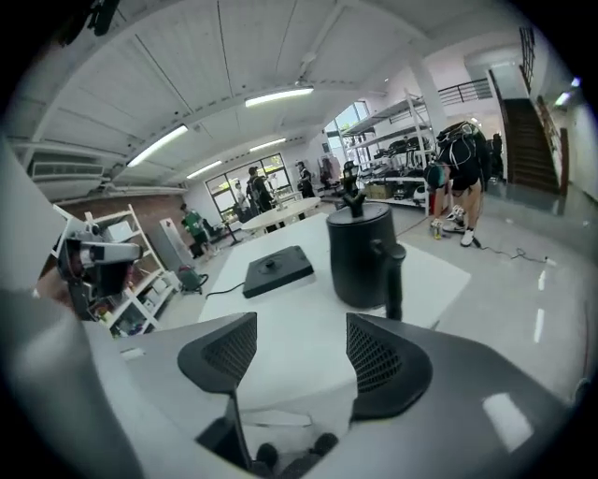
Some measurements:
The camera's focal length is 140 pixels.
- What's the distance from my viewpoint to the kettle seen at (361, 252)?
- 0.183 m
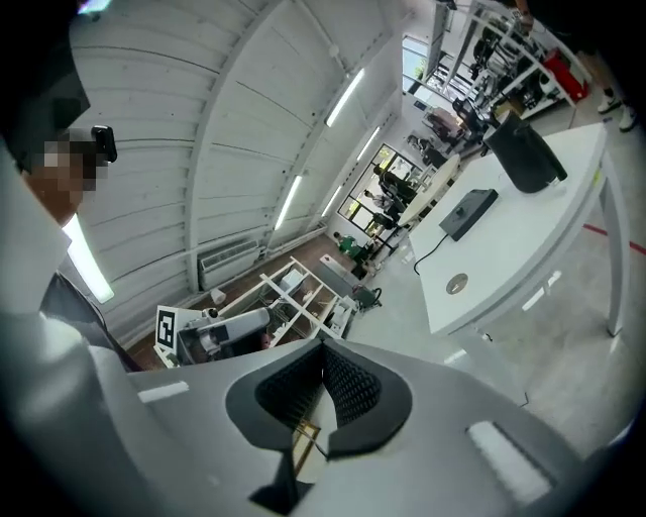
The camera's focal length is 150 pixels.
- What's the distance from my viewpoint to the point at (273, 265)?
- 4.000 m
